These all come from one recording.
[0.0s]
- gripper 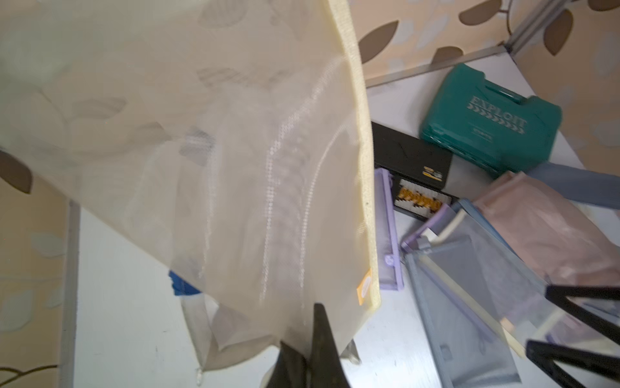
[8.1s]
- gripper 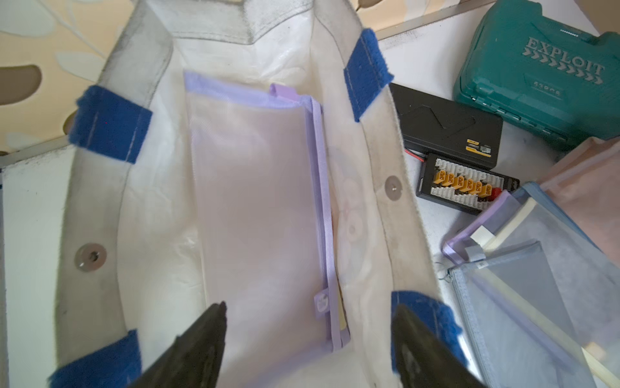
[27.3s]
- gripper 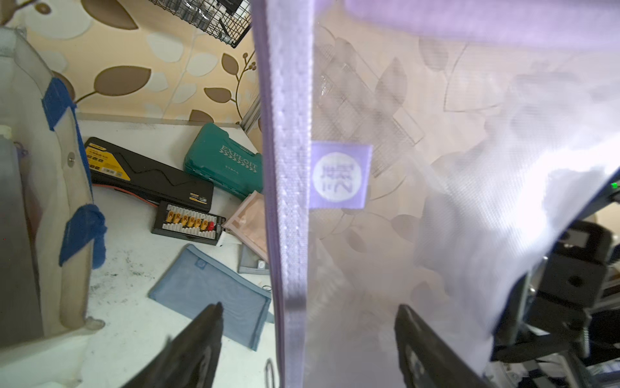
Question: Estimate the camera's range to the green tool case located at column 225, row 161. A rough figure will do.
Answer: 59 cm

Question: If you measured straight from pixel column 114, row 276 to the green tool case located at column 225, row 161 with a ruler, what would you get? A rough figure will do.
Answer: 33 cm

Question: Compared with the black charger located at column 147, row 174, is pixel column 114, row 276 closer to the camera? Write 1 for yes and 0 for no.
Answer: 1

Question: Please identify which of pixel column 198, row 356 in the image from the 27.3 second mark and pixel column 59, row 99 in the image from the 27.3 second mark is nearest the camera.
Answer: pixel column 198, row 356 in the image from the 27.3 second mark

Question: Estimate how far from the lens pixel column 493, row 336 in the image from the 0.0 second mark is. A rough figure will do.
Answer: 38 cm

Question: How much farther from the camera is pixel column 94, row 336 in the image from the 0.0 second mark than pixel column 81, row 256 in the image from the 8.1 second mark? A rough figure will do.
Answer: 30 cm

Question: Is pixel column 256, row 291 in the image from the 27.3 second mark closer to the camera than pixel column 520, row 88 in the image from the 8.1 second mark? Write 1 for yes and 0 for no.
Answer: 0

